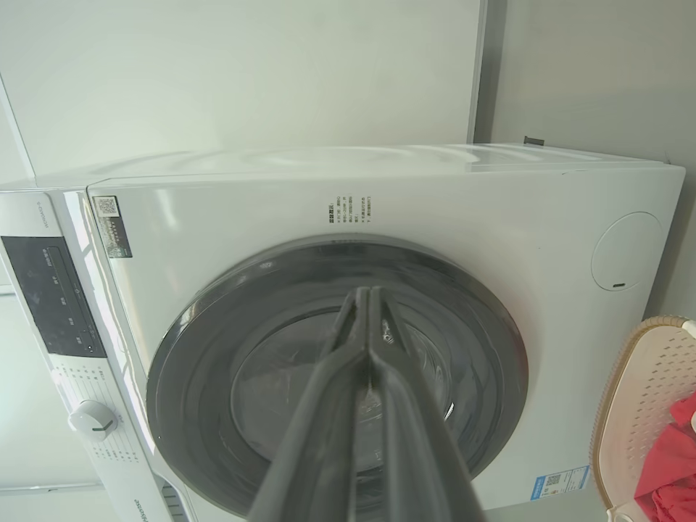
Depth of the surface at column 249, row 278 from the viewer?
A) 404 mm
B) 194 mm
A
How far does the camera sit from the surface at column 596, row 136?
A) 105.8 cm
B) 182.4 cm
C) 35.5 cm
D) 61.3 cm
D
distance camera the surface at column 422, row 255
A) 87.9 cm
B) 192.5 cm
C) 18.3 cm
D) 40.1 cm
D
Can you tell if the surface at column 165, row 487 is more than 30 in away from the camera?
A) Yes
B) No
B
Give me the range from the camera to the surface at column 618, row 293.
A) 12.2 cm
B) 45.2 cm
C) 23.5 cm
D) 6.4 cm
B
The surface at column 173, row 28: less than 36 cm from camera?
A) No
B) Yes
A
